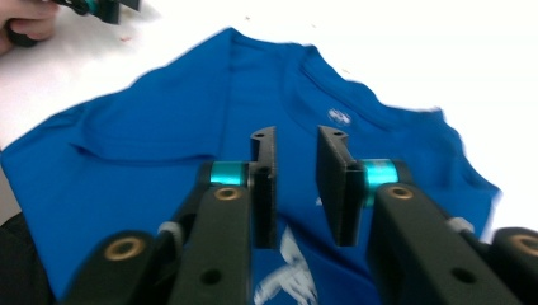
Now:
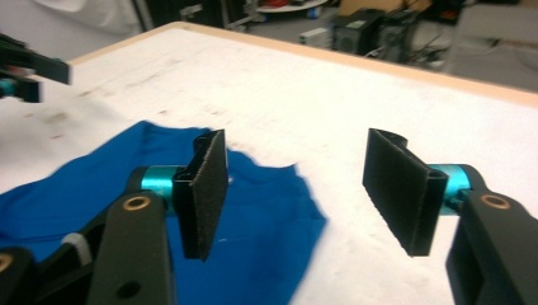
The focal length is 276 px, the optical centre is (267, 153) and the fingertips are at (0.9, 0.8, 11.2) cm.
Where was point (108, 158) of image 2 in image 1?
[191, 73]
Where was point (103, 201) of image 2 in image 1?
[184, 130]
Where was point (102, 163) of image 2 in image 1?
[184, 78]
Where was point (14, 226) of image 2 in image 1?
[98, 145]
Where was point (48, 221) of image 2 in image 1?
[132, 144]
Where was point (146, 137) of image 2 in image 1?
[233, 50]
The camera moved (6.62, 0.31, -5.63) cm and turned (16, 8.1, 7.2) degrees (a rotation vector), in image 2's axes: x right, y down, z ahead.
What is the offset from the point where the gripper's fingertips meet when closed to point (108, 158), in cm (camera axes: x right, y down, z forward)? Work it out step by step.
Match in image 1: (191, 73)
Lens distortion: small
Without the rotation = (191, 73) rotated by (-16, -8.1, -7.2) degrees = (146, 163)
Shift in x = 146 − 108 = 38 px
Pixels from centre = 146 − 267 = -121 px
Depth = (focal length × move right − pixels from centre × move ahead) ÷ shift = (276 × 6.62 − (-121) × (-5.63)) ÷ 38 = (1827.12 − 681.23) ÷ 38 = 1145.89 ÷ 38 = 30.2 cm
Right of the camera ≈ -17.5 cm
Down from the camera ≈ 0.6 cm
From the fingertips = (right, down, depth) − fingertips = (-17.5, 0.6, 30.2) − (0.9, 0.8, 11.2) = (-18.4, -0.2, 19.0) cm
Would closing now pinch that exact spot? no
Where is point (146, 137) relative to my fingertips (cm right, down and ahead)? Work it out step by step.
Match in image 1: (233, 50)
Lens distortion: small
Without the rotation = (233, 50) rotated by (-16, -8.1, -7.2) degrees = (188, 137)
Shift in x = 188 − 146 = 42 px
Pixels from centre = 188 − 267 = -79 px
Depth = (focal length × move right − pixels from centre × move ahead) ÷ shift = (276 × 6.62 − (-79) × (-5.63)) ÷ 42 = (1827.12 − 444.77) ÷ 42 = 1382.35 ÷ 42 = 32.9 cm
Right of the camera = (x − centre x) × depth ÷ focal length = (146 − 267) × 32.9 ÷ 276 = -14.4 cm
Down from the camera = (y − centre y) × depth ÷ focal length = (137 − 153) × 32.9 ÷ 276 = -1.9 cm
From the fingertips = (right, down, depth) − fingertips = (-14.4, -1.9, 32.9) − (0.9, 0.8, 11.2) = (-15.3, -2.7, 21.7) cm
Would closing now pinch that exact spot? no
